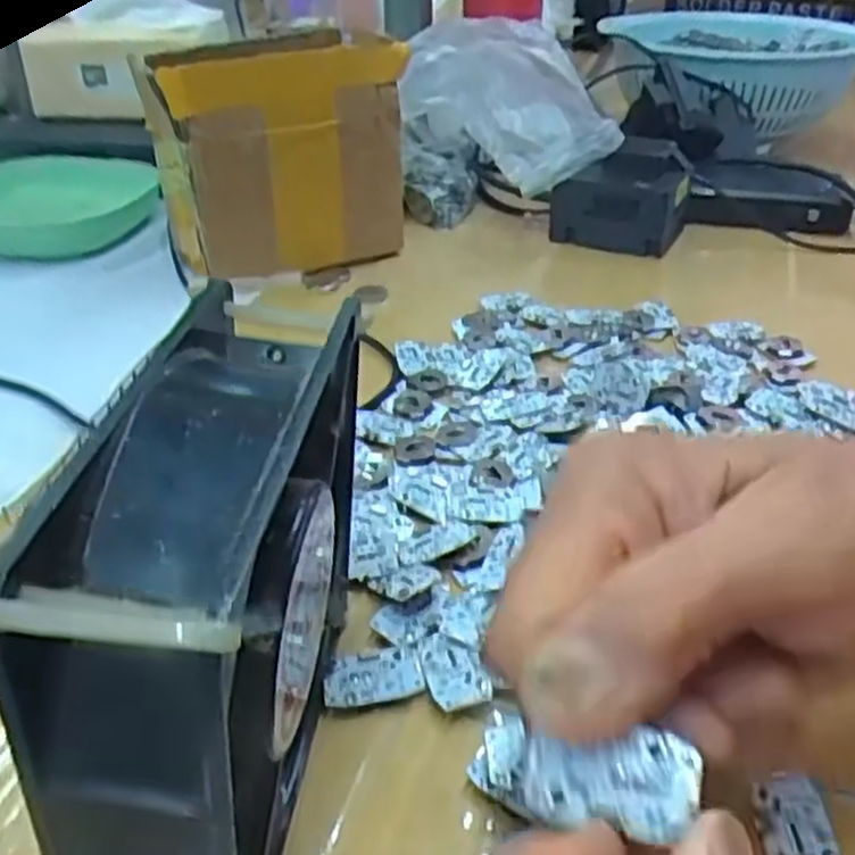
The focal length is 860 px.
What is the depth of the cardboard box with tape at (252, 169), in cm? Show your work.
Edges: (129, 59), (409, 57)
Real span: about 16.3 cm
Span in the image = sqrt((409 - 129)^2 + (59 - 57)^2) = 280 px
Distance from the camera = focal length * real span / span in the image = 860 * 16.3 / 280 = 50.1 cm
